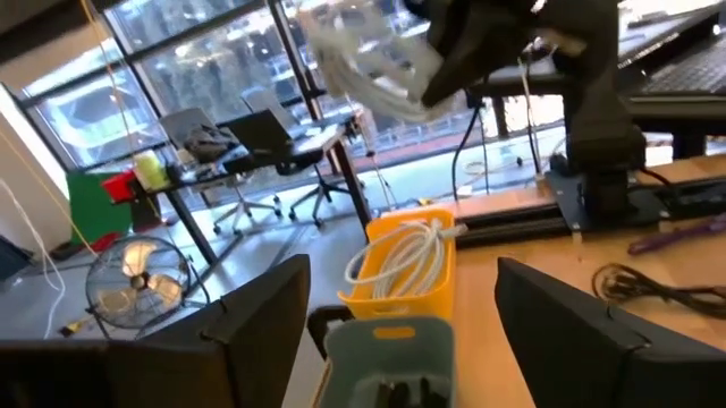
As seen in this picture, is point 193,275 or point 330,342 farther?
point 193,275

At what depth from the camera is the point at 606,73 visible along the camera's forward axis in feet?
1.488

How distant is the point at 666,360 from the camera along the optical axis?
53 mm

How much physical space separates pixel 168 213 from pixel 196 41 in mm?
1656

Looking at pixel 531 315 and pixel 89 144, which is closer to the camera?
pixel 531 315

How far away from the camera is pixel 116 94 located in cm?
357.0

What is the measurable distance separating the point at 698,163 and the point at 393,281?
1.744 feet

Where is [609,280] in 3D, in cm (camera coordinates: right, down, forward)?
(29.3, 8.8, 43.8)

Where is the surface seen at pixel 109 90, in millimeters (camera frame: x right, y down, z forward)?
(-2542, -1163, 3594)

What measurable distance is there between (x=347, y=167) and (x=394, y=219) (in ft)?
5.217

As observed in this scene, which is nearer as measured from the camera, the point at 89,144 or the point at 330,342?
the point at 330,342

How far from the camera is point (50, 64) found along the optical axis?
11.417ft

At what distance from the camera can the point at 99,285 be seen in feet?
7.091

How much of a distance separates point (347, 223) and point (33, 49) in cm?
347.5

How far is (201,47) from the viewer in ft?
10.722

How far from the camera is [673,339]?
0.061 meters

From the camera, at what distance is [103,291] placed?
7.051 feet
